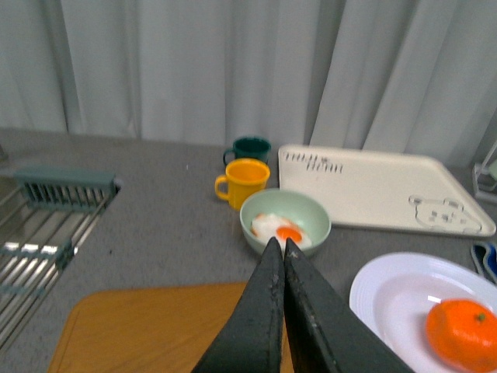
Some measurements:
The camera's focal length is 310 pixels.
> Where would the plate at [396, 289] land, top or bottom, once the image is given a quarter-turn counterclockwise?
top
> Which direction, right or left, would a camera pan that heads toward the sink rack at [52, 207]?
left
